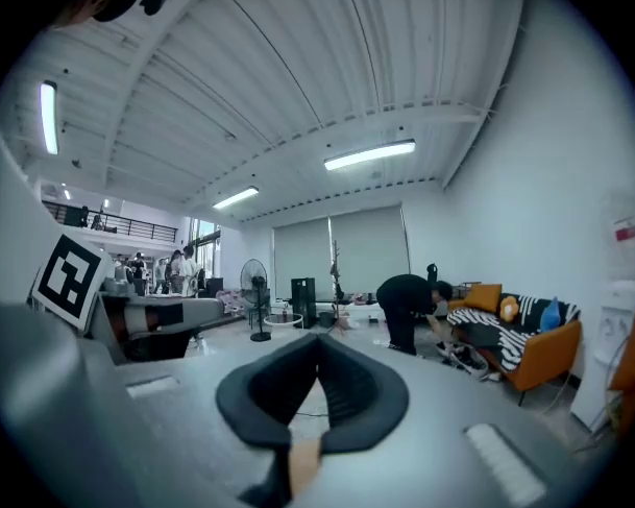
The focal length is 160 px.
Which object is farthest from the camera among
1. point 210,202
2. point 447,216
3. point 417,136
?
point 210,202

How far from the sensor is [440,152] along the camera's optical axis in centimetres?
203.7

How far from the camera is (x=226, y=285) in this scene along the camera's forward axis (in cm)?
521.6

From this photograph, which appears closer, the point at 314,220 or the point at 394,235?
the point at 394,235

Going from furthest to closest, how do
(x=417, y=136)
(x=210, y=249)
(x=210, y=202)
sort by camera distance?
(x=210, y=249)
(x=210, y=202)
(x=417, y=136)

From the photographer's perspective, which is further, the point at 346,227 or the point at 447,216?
the point at 346,227

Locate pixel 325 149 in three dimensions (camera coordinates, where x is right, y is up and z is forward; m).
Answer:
(0.127, 1.621, 2.214)

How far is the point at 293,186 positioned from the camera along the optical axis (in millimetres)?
3251

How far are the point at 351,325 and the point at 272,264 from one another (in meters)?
2.785

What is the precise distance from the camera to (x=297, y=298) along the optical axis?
10.817ft

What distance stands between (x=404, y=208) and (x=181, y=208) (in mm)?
5407

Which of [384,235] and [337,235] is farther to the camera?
[337,235]

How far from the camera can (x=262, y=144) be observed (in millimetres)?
2037

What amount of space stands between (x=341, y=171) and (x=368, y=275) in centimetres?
229.9

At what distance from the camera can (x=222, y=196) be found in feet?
10.900

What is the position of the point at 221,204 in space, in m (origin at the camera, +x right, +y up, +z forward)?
(-2.016, 1.046, 2.976)

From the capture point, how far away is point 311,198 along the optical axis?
388.6 centimetres

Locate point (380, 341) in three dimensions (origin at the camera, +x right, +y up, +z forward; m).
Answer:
(1.003, -1.397, 2.225)

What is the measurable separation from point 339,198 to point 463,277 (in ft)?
10.575

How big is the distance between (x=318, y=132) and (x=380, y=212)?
7.520 feet

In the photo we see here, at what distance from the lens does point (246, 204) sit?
3928mm

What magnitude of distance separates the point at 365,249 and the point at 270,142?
2852 mm

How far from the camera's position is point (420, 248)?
2939 millimetres
